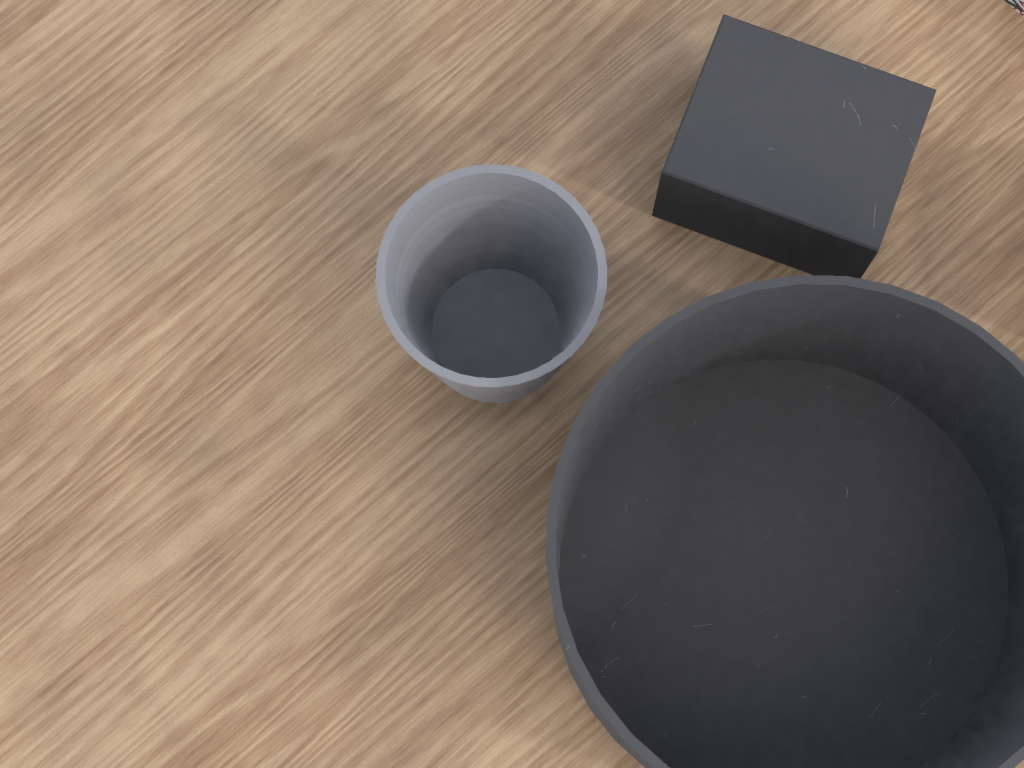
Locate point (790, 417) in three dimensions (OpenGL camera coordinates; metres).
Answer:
(0.101, -0.012, -0.631)

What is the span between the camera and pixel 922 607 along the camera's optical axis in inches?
24.23

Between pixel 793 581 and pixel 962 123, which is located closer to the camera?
pixel 793 581

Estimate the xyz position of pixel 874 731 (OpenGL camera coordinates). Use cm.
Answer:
(12.6, -12.1, -60.6)

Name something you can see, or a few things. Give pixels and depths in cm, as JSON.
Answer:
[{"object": "cup", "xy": [491, 279], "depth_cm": 64.3}]

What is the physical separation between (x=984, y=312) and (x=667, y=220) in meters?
0.121

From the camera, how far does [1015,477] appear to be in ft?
1.937

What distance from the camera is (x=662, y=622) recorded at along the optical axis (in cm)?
61.5

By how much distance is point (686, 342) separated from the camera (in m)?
0.578

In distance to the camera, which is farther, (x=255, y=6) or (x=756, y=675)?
(x=255, y=6)

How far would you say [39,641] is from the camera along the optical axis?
62.0 cm

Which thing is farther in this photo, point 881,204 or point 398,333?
point 881,204

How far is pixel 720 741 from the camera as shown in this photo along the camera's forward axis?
0.606 meters

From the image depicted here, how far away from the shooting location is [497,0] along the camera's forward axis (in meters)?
0.672

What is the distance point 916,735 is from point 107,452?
0.305 meters

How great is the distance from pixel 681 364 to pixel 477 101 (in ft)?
0.445

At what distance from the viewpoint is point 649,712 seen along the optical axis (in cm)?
60.8

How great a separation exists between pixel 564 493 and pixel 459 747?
11.0 centimetres
